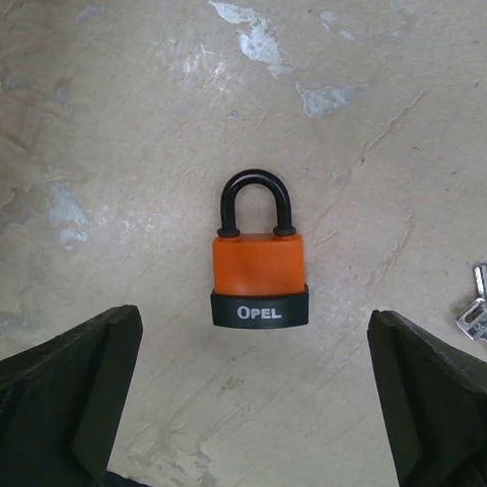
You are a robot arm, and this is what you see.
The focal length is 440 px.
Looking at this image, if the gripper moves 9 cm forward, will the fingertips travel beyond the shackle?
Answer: yes
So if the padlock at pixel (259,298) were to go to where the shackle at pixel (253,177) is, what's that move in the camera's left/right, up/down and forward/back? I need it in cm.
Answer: 0.3 cm left, 5.5 cm up and 0.4 cm back
